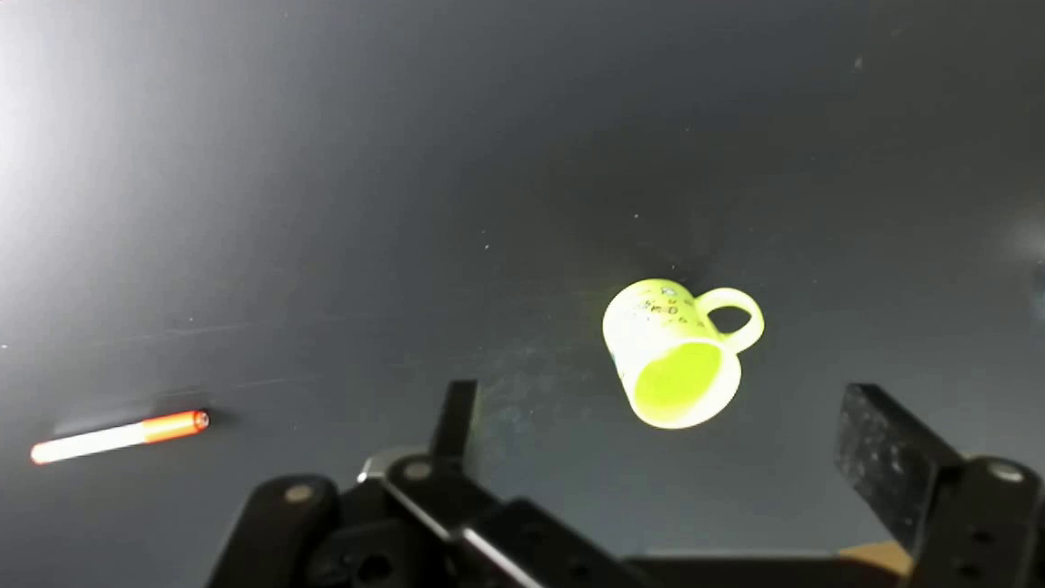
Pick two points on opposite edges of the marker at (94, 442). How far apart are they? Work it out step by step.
Physical size ≈ 14.8 cm
Opposite edges: (30, 456), (210, 418)
Size in pixels = √((210 − 30)² + (456 − 418)²) = 184 px
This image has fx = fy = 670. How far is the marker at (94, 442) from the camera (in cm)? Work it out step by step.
Depth = focal length × physical size / size in pixels = 670 × 14.8 / 184 = 53.9 cm
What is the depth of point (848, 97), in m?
0.51
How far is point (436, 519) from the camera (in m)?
0.10
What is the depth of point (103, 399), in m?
0.55
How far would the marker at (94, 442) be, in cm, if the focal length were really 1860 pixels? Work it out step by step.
Depth = focal length × physical size / size in pixels = 1860 × 14.8 / 184 = 149.6 cm
